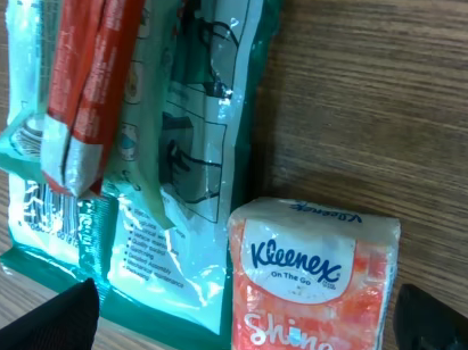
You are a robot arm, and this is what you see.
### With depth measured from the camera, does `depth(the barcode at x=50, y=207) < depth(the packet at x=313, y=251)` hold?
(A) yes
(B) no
B

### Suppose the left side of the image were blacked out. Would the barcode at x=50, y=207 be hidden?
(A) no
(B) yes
B

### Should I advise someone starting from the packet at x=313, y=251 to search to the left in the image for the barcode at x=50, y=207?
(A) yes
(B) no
A

